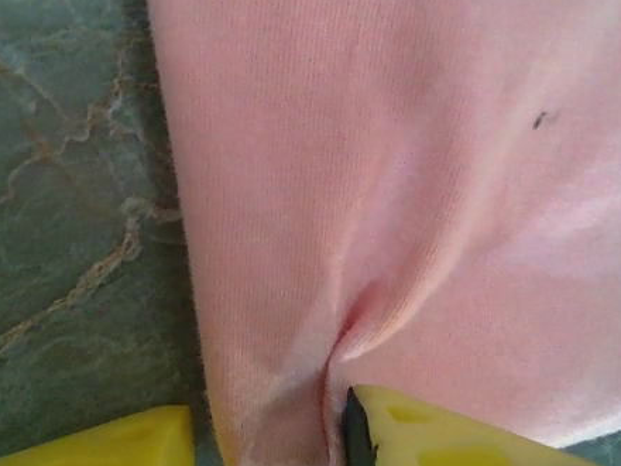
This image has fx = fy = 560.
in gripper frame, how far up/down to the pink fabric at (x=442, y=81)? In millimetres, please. 53 millimetres up
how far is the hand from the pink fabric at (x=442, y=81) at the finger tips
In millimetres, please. 61 millimetres
